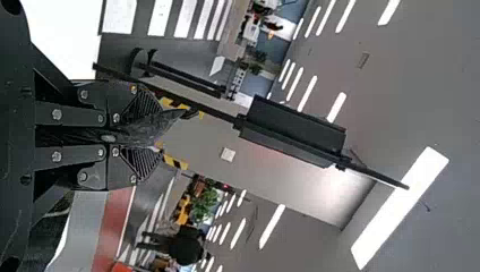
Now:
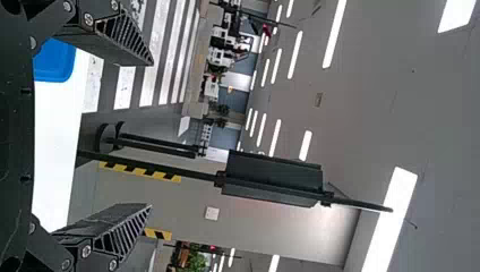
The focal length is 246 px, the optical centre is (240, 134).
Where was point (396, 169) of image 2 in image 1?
[427, 149]
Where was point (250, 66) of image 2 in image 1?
[298, 12]
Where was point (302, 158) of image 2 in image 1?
[330, 119]
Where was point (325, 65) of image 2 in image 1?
[381, 22]
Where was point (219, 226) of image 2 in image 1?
[233, 168]
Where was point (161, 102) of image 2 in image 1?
[197, 36]
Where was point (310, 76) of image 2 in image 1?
[361, 33]
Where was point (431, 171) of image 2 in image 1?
[467, 159]
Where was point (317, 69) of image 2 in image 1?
[370, 26]
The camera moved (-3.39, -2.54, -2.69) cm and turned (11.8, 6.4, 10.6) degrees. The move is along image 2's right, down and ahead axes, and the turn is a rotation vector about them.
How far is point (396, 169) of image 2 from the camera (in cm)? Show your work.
Match in image 1: (427, 149)
Lens distortion: small
Without the rotation = (427, 149) rotated by (-11.8, -6.4, -10.6) degrees = (394, 167)
Shift in x = 394 − 396 = -2 px, too small to triangulate
Depth ≈ 217.2 cm
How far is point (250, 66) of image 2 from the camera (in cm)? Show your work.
Match in image 1: (298, 12)
Lens distortion: small
Without the rotation = (298, 12) rotated by (-11.8, -6.4, -10.6) degrees = (250, 66)
Shift in x = 250 − 250 = 0 px, too small to triangulate
Depth ≈ 1026.1 cm
